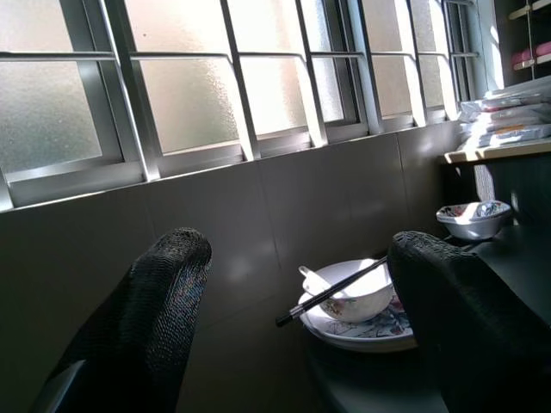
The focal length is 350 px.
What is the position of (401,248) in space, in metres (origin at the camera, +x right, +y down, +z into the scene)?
(0.033, 0.011, 0.093)

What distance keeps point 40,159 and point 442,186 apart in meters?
0.886

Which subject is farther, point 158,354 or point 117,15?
point 117,15

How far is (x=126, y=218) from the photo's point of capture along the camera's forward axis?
18.77 inches

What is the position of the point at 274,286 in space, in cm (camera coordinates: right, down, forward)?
(-0.7, 14.3, 62.2)

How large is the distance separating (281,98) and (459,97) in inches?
29.82

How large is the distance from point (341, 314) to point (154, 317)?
0.426 m

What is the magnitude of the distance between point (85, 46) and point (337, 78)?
568 millimetres

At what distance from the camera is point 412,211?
866 mm

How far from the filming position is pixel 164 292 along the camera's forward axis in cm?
6.8

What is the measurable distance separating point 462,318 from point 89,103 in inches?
24.23

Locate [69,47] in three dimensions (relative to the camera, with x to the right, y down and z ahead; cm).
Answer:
(-31.7, -24.2, 53.1)

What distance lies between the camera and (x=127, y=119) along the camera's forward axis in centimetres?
55.8

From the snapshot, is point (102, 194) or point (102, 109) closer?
point (102, 194)

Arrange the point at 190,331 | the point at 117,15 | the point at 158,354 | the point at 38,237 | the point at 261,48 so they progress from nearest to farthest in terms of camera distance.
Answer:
the point at 158,354 → the point at 190,331 → the point at 38,237 → the point at 117,15 → the point at 261,48

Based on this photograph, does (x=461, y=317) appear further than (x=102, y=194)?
No

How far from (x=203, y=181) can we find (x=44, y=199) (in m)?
0.221

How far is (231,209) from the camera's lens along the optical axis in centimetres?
57.0

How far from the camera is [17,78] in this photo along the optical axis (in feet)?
1.650

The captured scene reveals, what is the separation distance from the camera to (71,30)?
531mm

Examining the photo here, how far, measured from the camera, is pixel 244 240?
58.6 centimetres

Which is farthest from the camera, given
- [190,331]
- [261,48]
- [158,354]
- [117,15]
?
[261,48]

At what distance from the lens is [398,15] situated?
978mm
